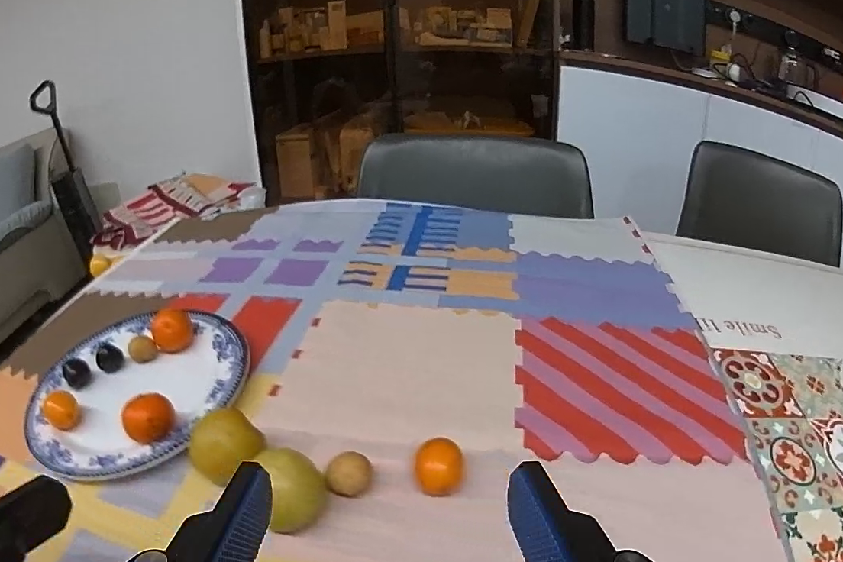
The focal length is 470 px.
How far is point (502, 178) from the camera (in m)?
0.679
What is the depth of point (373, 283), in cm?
50.1
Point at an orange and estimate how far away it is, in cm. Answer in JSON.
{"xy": [440, 460], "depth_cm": 26.9}
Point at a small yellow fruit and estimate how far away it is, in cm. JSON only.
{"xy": [350, 473], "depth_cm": 27.0}
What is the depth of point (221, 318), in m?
0.430
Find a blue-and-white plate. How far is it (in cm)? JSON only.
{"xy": [201, 377], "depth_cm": 37.4}
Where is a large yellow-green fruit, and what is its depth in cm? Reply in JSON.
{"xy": [227, 439], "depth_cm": 26.8}
